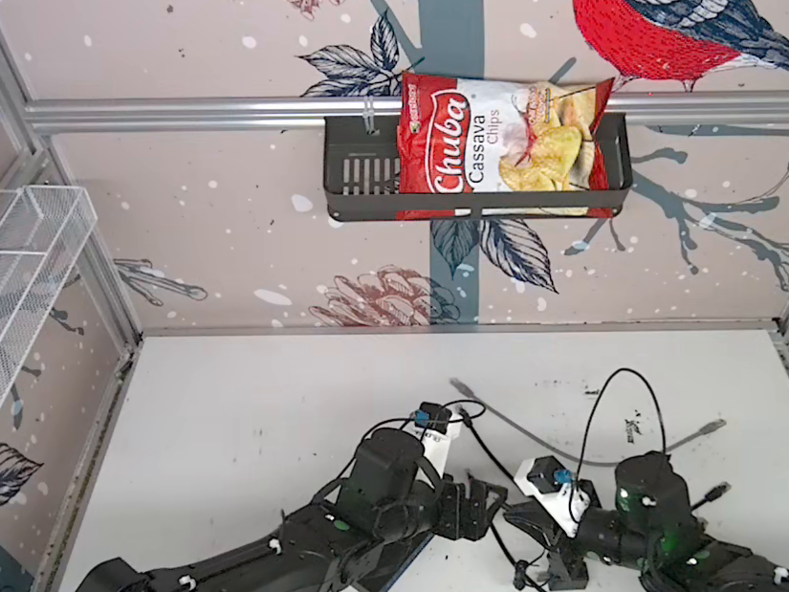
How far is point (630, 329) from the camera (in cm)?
129.1
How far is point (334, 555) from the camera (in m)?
0.62
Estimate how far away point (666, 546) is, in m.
0.68
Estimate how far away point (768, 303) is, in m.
1.26
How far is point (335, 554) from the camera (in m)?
0.62
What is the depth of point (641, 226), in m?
1.15
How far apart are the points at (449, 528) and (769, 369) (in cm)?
73.0
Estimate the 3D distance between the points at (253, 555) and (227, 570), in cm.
3.5
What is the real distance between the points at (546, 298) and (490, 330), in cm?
11.7
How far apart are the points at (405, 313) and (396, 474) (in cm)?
62.8
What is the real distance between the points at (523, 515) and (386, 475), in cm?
21.4
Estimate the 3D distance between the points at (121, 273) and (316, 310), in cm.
33.7
